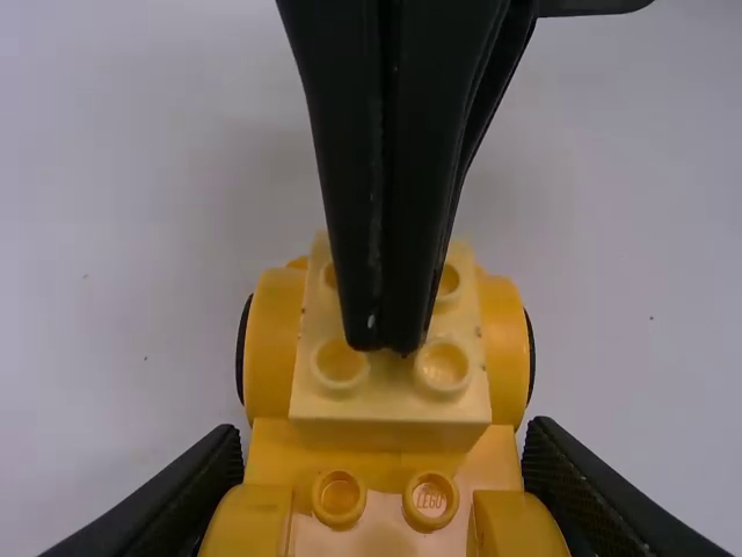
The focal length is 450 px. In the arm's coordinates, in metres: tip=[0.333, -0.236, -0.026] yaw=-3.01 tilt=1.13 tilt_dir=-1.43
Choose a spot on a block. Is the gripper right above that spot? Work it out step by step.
Block: pixel (388, 406)
Going straight down, the gripper lands at: (383, 447)
Error right in the picture ~ 0.002 m
Error up in the picture ~ -0.002 m
Picture right, in the arm's axes = (cos(yaw), sin(yaw)) = (cos(-3.01), sin(-3.01)) = (-0.991, -0.131)
Picture up, in the arm's axes = (-sin(yaw), cos(yaw)) = (0.131, -0.991)
Move = error right * picture right + error up * picture up = 0.002 * (-0.991, -0.131) + (-0.002) * (0.131, -0.991) = (-0.002, 0.002) m
Target = tip + move = (0.333, -0.236) + (-0.002, 0.002) = (0.331, -0.234) m
Distance to move = sqrt((-0.002)**2 + 0.002**2) = 0.003 m
Lined up (within 0.02 m)? 0.003 < 0.02, so yes
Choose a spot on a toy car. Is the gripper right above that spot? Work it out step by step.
Toy car: pixel (275, 360)
Going straight down, the gripper lands at: (383, 447)
Error right in the picture ~ -0.020 m
Error up in the picture ~ 0.010 m
Picture right, in the arm's axes = (cos(yaw), sin(yaw)) = (cos(-3.01), sin(-3.01)) = (-0.991, -0.131)
Picture up, in the arm's axes = (-sin(yaw), cos(yaw)) = (0.131, -0.991)
Move = error right * picture right + error up * picture up = -0.020 * (-0.991, -0.131) + 0.010 * (0.131, -0.991) = (0.021, -0.007) m
Target = tip + move = (0.333, -0.236) + (0.021, -0.007) = (0.354, -0.243) m
Distance to move = sqrt(0.021**2 + (-0.007)**2) = 0.022 m
Lined up (within 0.02 m)? 0.022 >= 0.02, so no
